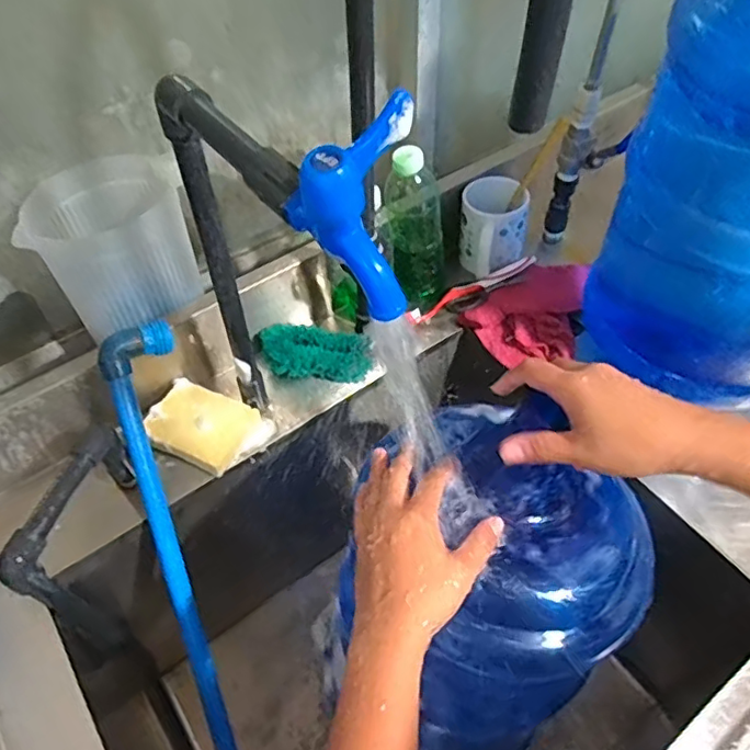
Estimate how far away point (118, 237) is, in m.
0.579
